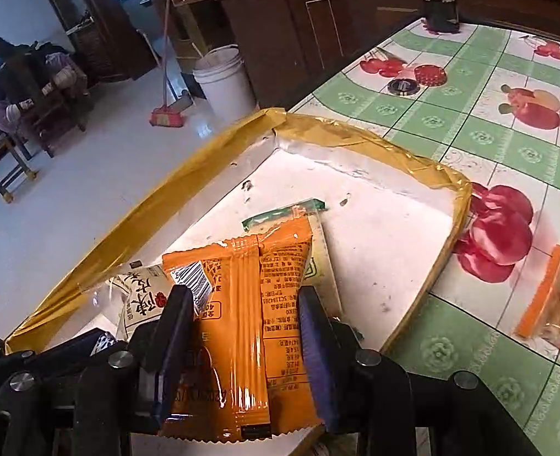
> What distance is the counter @ (525,159) from the camera at?
22.6 centimetres.
> From where this photo was taken, how far away is the spot at (57,75)?
231.1 centimetres.
> So how far is the counter @ (525,159) from the spot at (116,70)?
401.4 centimetres.
> how far apart the spot at (56,252) and the spot at (437,366)
188.3 centimetres.
> Which of the spot at (116,70) and the spot at (170,55) is the camera farther from?
The spot at (116,70).
> What's the depth of the spot at (393,382) in this frame?
7.3 centimetres.
> How much deeper does the spot at (437,366) sit in the image than the spot at (309,341)?
5.9 centimetres.
